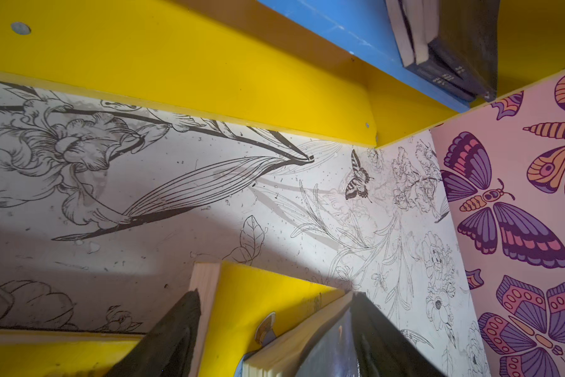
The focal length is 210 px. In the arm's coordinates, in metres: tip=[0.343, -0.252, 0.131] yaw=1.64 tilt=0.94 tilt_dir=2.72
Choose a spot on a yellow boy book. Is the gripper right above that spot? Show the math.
Yellow boy book: pixel (256, 303)
Spot straight below the gripper: (238, 296)
Gap right in the image ~ 0.016 m
Gap up in the image ~ -0.005 m
Image right, in the arm's axes = (cos(yaw), sin(yaw)) = (cos(1.64), sin(1.64)) = (-0.069, 0.998)
Image up, in the arm's axes = (-sin(yaw), cos(yaw)) = (-0.998, -0.069)
Move = gap right * image right + gap up * image up = 0.016 * (-0.069, 0.998) + (-0.005) * (-0.998, -0.069) = (0.004, 0.016) m
Target = tip + move = (0.343, -0.252) + (0.004, 0.016) = (0.347, -0.236) m
Distance to move = sqrt(0.004**2 + 0.016**2) = 0.016 m
Lined up (within 0.02 m)? 0.016 < 0.02, so yes
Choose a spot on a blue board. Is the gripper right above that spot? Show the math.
Blue board: pixel (350, 22)
Spot straight below the gripper: (238, 296)
Gap right in the image ~ 0.050 m
Gap up in the image ~ 0.172 m
Image right, in the arm's axes = (cos(yaw), sin(yaw)) = (cos(1.64), sin(1.64)) = (-0.069, 0.998)
Image up, in the arm's axes = (-sin(yaw), cos(yaw)) = (-0.998, -0.069)
Move = gap right * image right + gap up * image up = 0.050 * (-0.069, 0.998) + 0.172 * (-0.998, -0.069) = (-0.175, 0.038) m
Target = tip + move = (0.343, -0.252) + (-0.175, 0.038) = (0.168, -0.214) m
Distance to move = sqrt((-0.175)**2 + 0.038**2) = 0.179 m
Lined up (within 0.02 m)? 0.179 >= 0.02, so no
